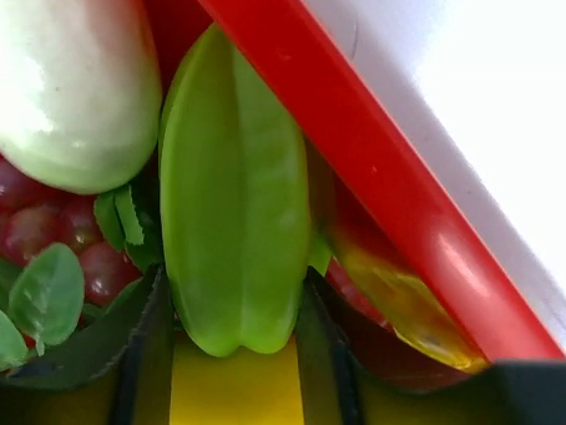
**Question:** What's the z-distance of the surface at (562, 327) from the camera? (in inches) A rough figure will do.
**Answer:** 7 in

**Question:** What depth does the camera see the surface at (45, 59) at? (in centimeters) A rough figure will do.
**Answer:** 12 cm

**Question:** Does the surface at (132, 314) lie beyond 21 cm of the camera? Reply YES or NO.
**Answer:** NO

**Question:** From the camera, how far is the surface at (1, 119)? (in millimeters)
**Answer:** 122 mm

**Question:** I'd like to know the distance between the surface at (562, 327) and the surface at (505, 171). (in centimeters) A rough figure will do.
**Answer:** 7 cm

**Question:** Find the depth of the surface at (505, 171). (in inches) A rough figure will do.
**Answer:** 7 in

